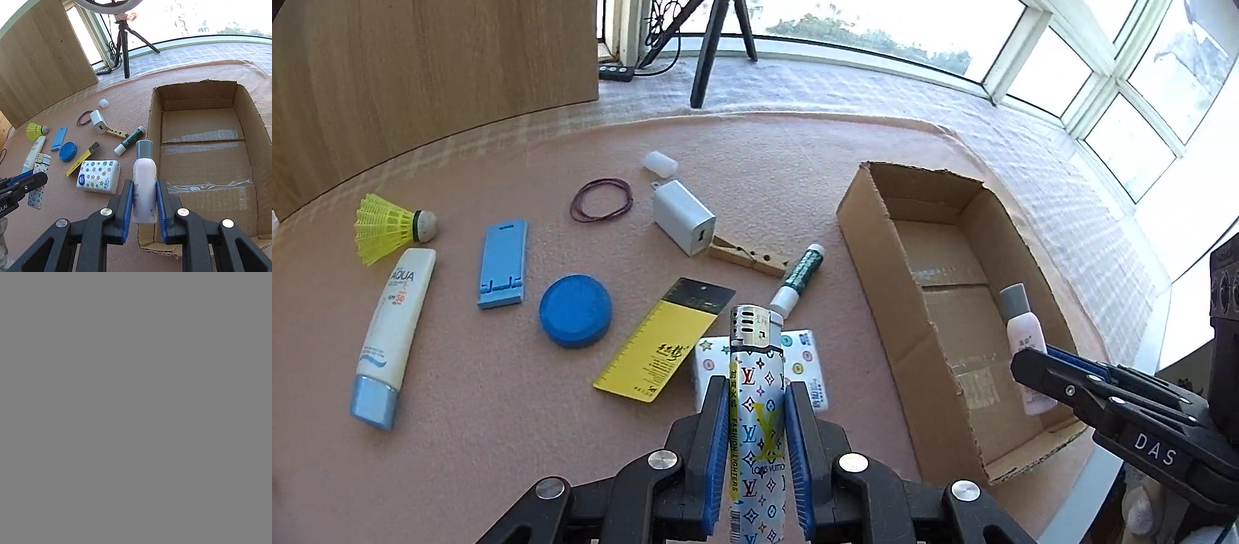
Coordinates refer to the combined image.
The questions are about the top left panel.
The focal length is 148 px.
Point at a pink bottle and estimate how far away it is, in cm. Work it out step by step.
Position in the image: (143, 183)
Edge pixels: (133, 181), (157, 181)
Size in pixels = 157 - 133 = 24 px
Actual size ≈ 1.9 cm
Distance from the camera = focal length × actual size / size in pixels = 148 × 1.9 / 24 = 11.7 cm
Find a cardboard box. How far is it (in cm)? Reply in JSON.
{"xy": [265, 152], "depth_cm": 15.2}
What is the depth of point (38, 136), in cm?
40.1
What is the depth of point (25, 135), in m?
0.471
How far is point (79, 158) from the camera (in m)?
0.301
